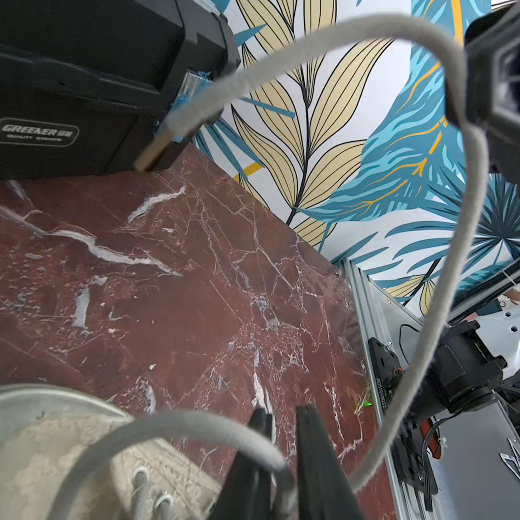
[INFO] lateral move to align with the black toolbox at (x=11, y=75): Left 16 cm
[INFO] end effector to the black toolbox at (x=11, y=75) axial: 14 cm
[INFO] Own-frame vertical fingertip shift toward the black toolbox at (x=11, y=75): Up
